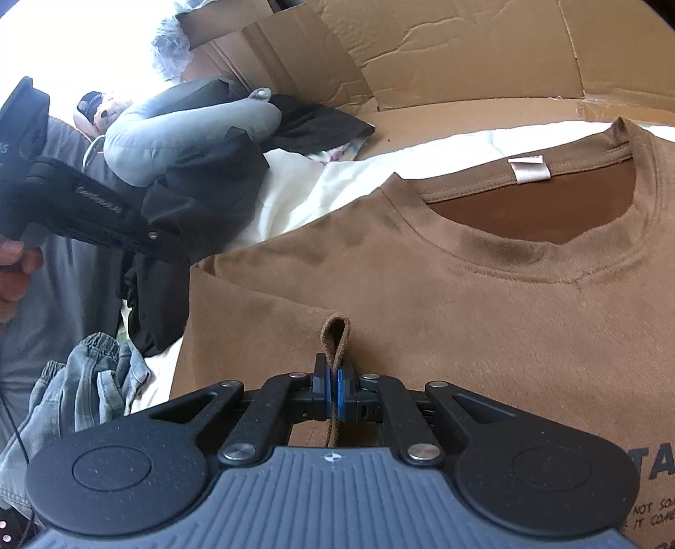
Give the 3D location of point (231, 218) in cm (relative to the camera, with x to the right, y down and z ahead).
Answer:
(-9.8, -6.5, 27.7)

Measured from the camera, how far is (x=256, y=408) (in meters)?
0.075

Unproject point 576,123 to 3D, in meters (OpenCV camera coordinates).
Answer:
(0.204, -0.141, 0.181)

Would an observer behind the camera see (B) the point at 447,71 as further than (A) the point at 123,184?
No

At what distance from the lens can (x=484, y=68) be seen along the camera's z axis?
10.70 inches

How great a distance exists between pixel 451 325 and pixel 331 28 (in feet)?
1.374

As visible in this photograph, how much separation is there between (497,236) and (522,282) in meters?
0.030

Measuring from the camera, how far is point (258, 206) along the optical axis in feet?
0.943

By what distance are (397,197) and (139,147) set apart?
0.318 m

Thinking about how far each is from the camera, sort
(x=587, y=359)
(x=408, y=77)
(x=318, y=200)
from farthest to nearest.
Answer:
(x=408, y=77) → (x=318, y=200) → (x=587, y=359)

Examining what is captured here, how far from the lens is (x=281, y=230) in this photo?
279 millimetres

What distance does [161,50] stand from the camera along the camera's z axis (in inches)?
14.17

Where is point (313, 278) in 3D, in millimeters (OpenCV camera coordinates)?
(-17, -7, 231)

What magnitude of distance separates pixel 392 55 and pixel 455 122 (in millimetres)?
134

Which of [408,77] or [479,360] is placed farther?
[408,77]

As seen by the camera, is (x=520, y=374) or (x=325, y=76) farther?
(x=325, y=76)

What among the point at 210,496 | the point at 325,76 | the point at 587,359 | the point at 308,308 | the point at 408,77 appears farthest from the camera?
the point at 325,76

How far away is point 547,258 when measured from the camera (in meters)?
0.136

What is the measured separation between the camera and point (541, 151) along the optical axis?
17.4 cm

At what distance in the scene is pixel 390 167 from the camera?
10.59 inches

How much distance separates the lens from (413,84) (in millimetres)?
354

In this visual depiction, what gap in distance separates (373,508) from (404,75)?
17.84 inches

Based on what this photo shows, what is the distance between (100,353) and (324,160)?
1.215ft
